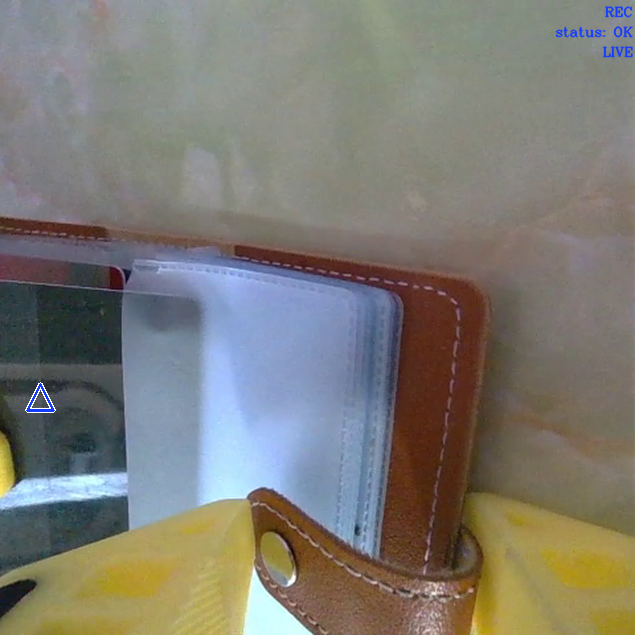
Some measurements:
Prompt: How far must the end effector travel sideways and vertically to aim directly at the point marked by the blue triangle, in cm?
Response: left: 7.0 centimetres, then up: 0.9 centimetres

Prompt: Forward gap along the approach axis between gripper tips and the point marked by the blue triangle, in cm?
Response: 2.6 centimetres

